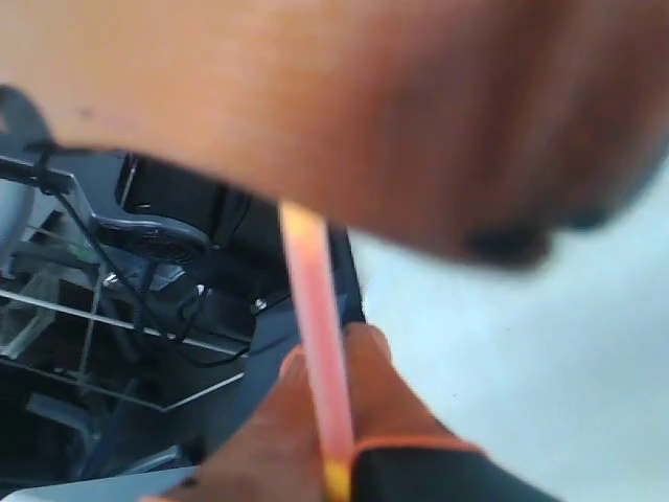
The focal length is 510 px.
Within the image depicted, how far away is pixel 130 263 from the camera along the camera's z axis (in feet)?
1.319

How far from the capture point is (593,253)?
311mm

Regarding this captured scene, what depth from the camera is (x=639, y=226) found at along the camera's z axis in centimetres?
30.1

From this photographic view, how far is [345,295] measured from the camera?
0.409 m

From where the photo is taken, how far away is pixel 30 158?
0.340m

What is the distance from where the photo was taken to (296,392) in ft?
0.286

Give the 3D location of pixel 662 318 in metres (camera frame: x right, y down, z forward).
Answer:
(0.173, 0.046, 0.274)

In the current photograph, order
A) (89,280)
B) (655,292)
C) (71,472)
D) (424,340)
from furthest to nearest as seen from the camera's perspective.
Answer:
1. (89,280)
2. (71,472)
3. (424,340)
4. (655,292)

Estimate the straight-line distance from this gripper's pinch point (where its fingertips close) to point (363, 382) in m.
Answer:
0.031

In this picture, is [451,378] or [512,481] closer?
[512,481]

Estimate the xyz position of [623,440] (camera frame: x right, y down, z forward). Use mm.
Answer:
(146, 106, 261)

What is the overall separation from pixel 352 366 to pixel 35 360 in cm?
219.2

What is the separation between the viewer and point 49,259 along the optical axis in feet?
8.062

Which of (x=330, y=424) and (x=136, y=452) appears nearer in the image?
(x=330, y=424)

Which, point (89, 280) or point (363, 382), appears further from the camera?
point (89, 280)

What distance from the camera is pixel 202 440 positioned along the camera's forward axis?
1672 mm

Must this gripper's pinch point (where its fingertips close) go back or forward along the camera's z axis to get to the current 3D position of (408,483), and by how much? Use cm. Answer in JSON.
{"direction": "back", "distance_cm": 5.8}

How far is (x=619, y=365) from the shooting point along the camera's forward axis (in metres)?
0.277

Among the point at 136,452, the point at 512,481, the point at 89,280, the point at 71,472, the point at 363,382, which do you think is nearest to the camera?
the point at 512,481

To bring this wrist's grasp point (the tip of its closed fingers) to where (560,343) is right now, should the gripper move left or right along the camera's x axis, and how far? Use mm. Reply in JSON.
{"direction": "right", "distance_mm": 130}

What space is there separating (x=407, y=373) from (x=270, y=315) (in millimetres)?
148

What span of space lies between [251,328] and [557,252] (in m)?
0.274

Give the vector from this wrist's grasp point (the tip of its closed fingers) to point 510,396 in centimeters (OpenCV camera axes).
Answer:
(10.3, 6.4, 18.5)

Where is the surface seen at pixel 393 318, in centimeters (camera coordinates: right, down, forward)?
(4.5, 6.6, 38.2)

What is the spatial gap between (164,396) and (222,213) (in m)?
1.746

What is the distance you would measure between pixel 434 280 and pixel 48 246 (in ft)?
8.644

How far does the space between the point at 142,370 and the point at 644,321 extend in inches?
79.27
